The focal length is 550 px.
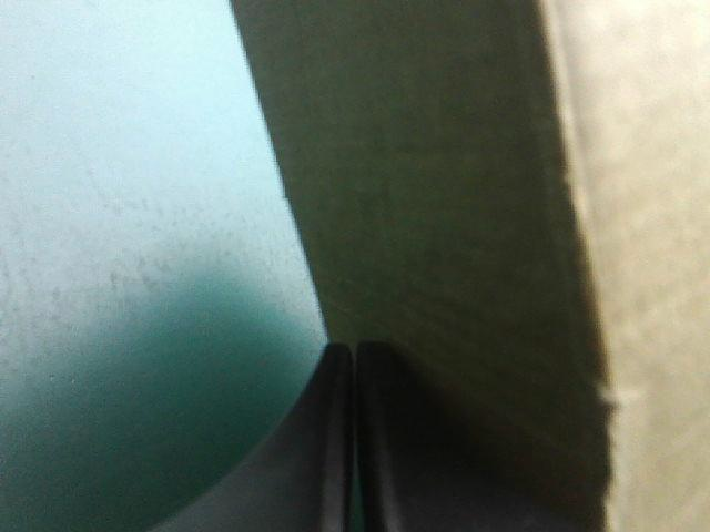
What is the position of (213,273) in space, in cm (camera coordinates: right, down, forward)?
(-9.9, 2.5, 39.5)

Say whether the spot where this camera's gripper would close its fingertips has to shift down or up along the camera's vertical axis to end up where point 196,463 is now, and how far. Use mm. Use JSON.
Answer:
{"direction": "down", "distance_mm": 101}

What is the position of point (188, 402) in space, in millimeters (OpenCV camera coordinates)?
(-100, 101, 339)

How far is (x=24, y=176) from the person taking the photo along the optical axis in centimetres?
34.0

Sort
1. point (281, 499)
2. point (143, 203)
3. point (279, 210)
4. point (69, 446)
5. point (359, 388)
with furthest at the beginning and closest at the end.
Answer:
point (279, 210) > point (143, 203) > point (69, 446) > point (359, 388) > point (281, 499)

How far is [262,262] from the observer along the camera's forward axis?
0.428 m

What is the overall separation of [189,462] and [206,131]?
25.8 cm

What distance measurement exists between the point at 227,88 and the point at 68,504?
34.8cm

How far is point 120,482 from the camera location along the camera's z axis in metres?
0.296

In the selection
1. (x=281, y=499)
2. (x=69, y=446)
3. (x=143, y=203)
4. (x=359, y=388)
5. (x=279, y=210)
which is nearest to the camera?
(x=281, y=499)

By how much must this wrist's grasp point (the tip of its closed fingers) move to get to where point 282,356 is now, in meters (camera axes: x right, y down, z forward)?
(-0.051, 0.054, 0.279)

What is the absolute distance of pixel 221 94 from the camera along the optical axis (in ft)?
1.596

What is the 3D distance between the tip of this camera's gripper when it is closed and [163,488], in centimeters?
24.1

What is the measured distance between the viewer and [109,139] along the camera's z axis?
39.2 cm

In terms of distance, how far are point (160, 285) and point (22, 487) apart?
13.6cm

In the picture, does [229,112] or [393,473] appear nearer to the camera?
[393,473]

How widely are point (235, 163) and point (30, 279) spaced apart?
189mm

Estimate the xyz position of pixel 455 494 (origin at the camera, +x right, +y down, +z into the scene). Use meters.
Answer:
(0.012, 0.030, 0.065)

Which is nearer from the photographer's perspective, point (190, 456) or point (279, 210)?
point (190, 456)

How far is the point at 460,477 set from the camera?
69mm

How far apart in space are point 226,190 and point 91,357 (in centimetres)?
17.0

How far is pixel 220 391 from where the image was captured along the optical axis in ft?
1.167

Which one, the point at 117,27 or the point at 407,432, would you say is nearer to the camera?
the point at 407,432

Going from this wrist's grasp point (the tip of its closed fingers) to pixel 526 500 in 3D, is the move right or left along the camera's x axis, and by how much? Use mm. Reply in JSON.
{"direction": "right", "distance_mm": 19}

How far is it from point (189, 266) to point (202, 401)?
9.4 cm

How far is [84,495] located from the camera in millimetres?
283

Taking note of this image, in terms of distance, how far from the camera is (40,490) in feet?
0.893
